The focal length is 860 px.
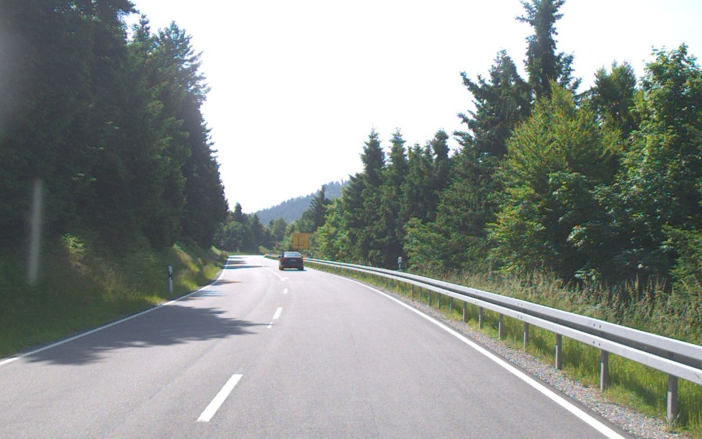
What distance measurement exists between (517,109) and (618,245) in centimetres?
1202

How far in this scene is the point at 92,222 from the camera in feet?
125

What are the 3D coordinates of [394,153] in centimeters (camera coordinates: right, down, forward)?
(403, -588, 8005)

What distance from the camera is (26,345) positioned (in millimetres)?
15419

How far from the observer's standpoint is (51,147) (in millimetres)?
26790

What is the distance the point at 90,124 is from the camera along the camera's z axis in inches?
1142

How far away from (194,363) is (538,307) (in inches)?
238

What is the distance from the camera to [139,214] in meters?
38.1

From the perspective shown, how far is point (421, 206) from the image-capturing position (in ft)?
236

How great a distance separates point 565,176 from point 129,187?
64.3ft

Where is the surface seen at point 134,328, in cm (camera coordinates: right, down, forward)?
(-450, 217, 1794)

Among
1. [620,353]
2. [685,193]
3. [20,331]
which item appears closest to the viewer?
[620,353]

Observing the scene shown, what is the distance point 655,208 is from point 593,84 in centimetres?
999

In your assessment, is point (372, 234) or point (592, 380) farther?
point (372, 234)

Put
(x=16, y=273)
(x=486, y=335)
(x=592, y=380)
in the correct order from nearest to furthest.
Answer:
(x=592, y=380), (x=486, y=335), (x=16, y=273)

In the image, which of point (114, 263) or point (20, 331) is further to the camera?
point (114, 263)

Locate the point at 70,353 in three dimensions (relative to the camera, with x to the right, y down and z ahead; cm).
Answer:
(-448, 204, 1385)

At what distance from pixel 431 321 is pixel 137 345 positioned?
7.01 meters

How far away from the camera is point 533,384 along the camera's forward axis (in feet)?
32.3

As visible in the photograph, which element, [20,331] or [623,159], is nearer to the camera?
[20,331]

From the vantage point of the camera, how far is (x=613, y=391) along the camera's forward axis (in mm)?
9214

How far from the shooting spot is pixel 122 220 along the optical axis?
3933 centimetres

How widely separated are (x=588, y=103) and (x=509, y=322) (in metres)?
19.2
